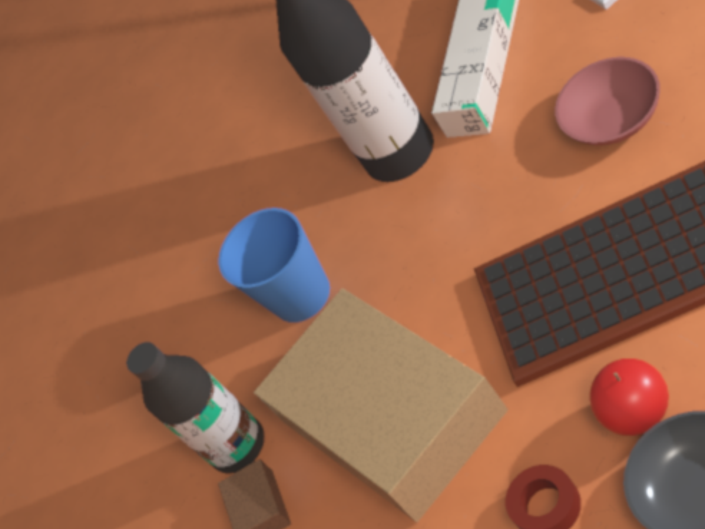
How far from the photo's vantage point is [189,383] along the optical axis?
1202mm

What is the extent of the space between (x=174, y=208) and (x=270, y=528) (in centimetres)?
42.5

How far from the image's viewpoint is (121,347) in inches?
56.58

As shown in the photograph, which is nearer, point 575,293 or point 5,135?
point 575,293

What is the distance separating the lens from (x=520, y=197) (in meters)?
1.32

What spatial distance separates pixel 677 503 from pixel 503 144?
0.42 m

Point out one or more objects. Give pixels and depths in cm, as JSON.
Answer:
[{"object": "cup", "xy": [265, 255], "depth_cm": 136.4}, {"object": "bottle", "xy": [197, 407], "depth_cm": 121.0}, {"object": "keyboard", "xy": [644, 258], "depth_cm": 121.0}, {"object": "bowl", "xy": [608, 101], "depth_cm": 133.5}]

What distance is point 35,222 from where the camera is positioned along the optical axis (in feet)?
5.25

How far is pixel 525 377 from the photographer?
120.0 cm

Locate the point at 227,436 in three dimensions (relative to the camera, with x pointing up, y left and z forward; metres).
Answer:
(-0.151, 0.110, 1.250)

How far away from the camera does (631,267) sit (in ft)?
3.96

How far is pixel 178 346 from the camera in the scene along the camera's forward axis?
1.40m

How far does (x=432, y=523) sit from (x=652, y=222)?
319mm

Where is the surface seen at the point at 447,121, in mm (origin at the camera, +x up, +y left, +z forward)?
(138, -92, 1378)

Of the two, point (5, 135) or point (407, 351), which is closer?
point (407, 351)

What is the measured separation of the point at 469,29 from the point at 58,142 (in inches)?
20.85

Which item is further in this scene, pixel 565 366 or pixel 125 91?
pixel 125 91

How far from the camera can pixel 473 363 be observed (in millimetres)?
1244
